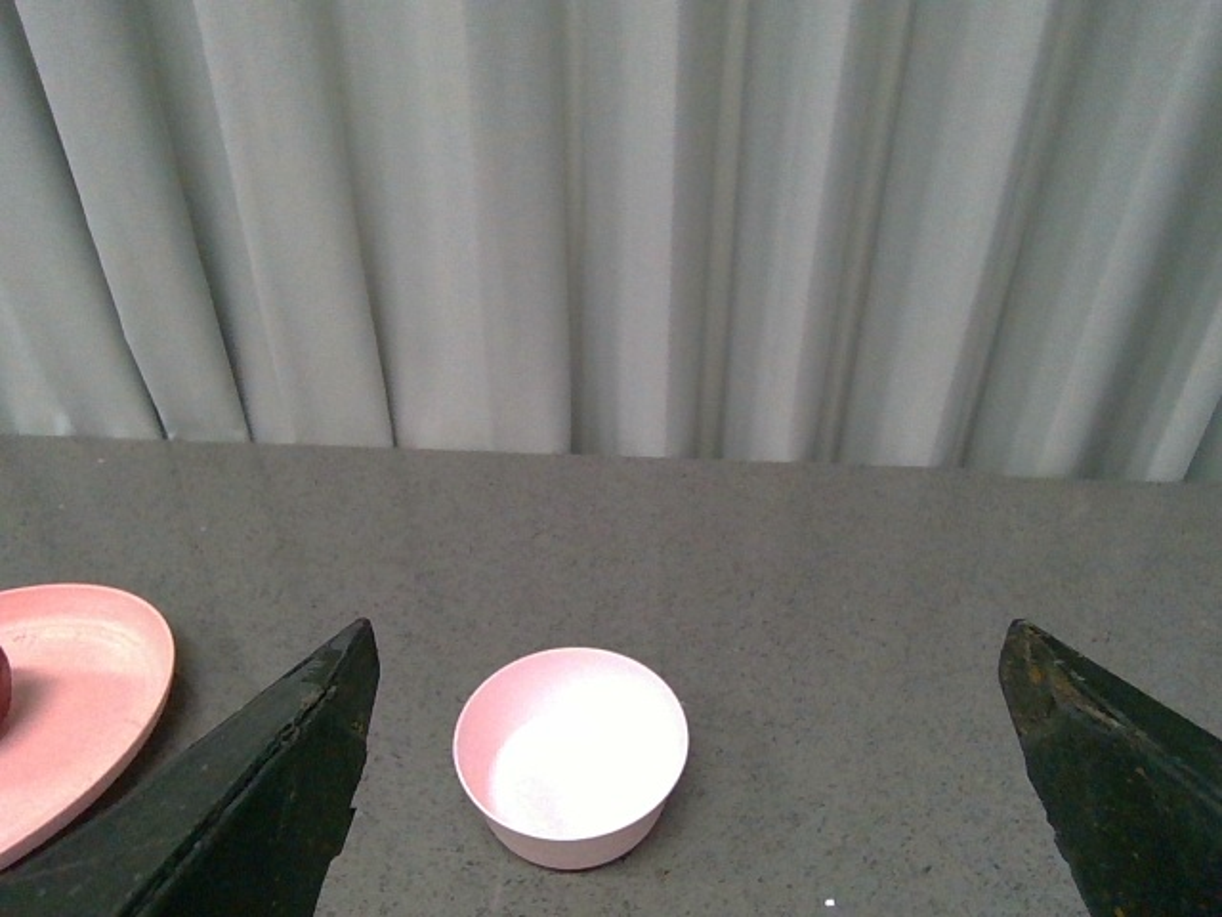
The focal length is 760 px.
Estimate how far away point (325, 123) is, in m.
0.59
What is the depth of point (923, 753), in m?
0.44
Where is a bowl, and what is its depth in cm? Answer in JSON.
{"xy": [569, 755], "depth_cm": 43.4}
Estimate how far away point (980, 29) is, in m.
0.56
